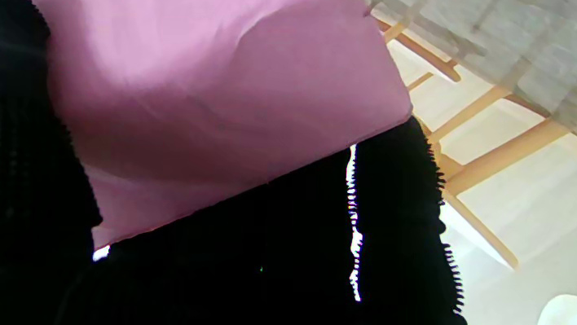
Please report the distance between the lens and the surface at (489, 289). 38.3 centimeters
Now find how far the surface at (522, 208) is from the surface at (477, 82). 13.1 centimeters
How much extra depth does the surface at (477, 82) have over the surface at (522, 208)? 6.3 centimeters
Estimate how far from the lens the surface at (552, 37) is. 29.9 centimeters
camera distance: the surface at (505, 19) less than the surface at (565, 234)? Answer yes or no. Yes
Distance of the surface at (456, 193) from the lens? 42.1 centimeters
